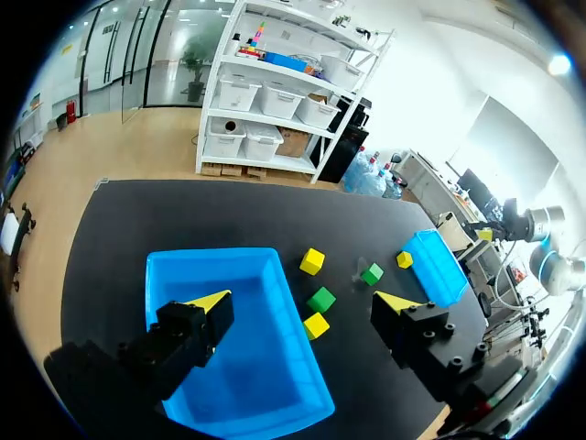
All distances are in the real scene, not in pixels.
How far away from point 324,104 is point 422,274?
136.3cm

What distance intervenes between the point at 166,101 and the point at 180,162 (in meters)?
1.649

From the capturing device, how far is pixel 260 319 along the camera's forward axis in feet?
0.811

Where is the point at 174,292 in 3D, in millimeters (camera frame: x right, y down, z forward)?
(-179, 97, 216)

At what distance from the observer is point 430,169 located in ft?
7.007

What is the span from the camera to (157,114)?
5.781 feet

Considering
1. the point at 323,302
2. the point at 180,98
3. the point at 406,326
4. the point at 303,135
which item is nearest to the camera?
the point at 406,326

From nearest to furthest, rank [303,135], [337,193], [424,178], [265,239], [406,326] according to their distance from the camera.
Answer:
[406,326] → [265,239] → [337,193] → [303,135] → [424,178]

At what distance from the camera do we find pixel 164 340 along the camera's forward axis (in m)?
0.049

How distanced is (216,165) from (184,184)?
1.256m

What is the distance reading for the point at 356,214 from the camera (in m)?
0.520

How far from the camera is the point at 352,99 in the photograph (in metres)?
1.281

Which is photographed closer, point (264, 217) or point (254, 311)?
point (254, 311)

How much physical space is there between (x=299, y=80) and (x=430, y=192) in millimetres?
2681

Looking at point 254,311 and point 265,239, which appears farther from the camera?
point 265,239

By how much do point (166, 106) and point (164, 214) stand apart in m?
2.981

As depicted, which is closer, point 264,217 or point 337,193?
point 264,217

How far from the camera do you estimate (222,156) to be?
4.493ft

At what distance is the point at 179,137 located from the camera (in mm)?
1599

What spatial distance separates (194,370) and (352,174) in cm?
204.0

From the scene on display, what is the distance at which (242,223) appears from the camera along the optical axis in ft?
1.151

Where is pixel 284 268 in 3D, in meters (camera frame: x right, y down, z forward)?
(-0.030, 0.075, 0.323)

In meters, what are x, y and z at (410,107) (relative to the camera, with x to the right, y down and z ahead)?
(1.483, -1.584, 1.965)
